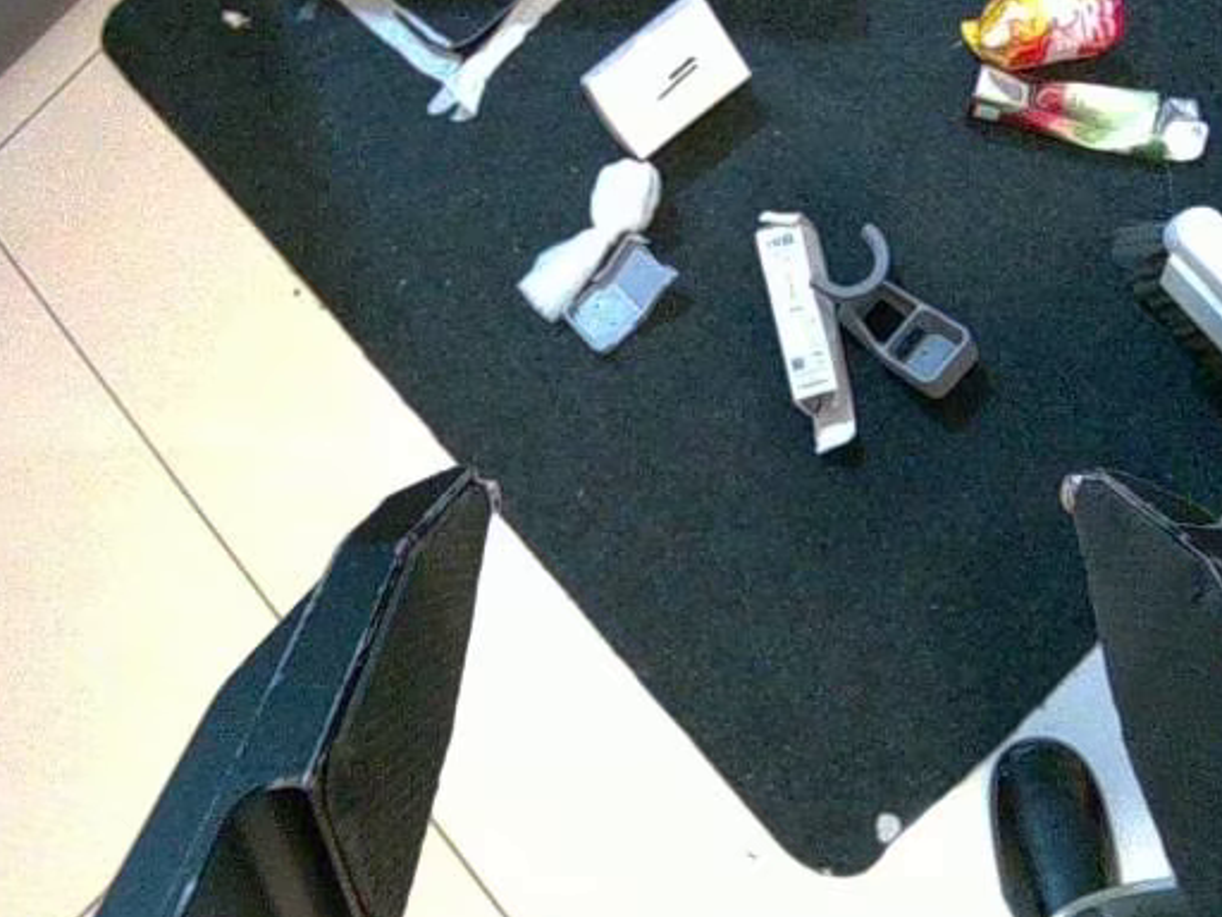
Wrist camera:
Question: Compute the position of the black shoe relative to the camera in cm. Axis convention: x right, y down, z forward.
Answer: (20.6, 28.5, 58.0)

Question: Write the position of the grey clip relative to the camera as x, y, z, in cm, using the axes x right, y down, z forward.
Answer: (13.9, -2.6, 65.0)

